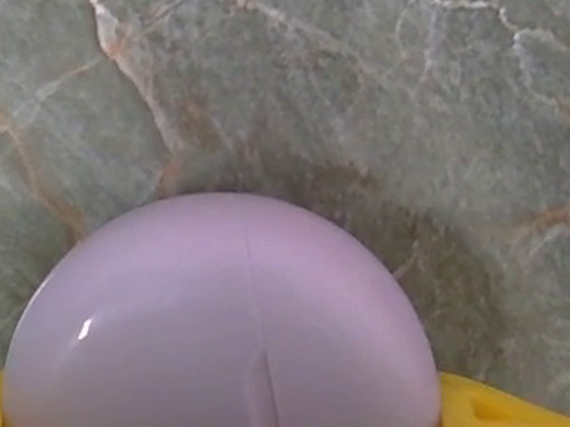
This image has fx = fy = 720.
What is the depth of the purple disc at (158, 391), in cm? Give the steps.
Physical size: about 4.6 cm
Edge pixels: (4, 391), (438, 391)
Apparent size = 438 - 4 = 434 px
Depth = focal length * physical size / apparent size = 720 * 4.6 / 434 = 7.6 cm
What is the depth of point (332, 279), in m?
0.072
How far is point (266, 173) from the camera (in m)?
0.090
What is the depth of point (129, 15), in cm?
8.8
